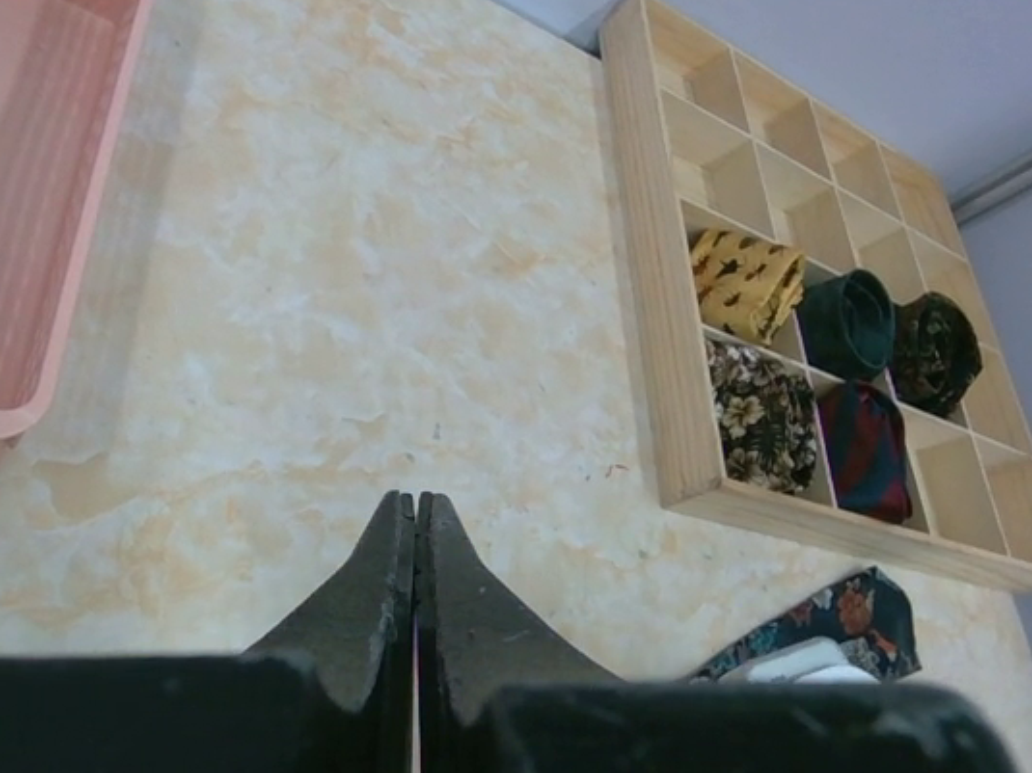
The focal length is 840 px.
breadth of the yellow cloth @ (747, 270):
7.5 centimetres
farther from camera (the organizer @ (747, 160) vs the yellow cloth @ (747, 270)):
The organizer
